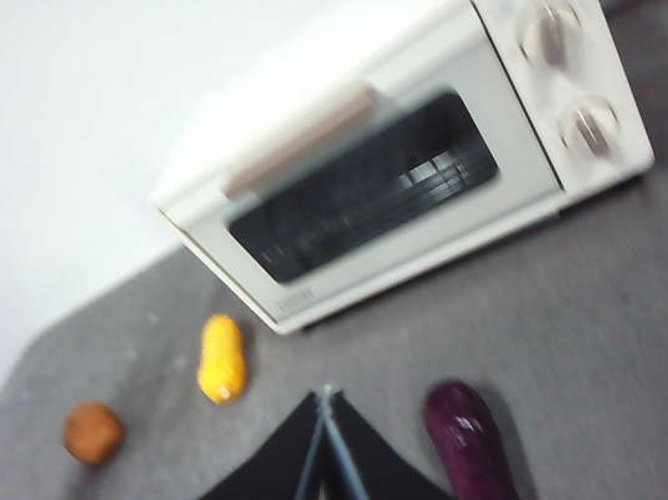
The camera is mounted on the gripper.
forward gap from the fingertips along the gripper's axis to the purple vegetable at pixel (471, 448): 17.1 centimetres
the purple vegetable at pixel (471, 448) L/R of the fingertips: right
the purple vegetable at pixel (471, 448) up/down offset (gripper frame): 13.2 centimetres down
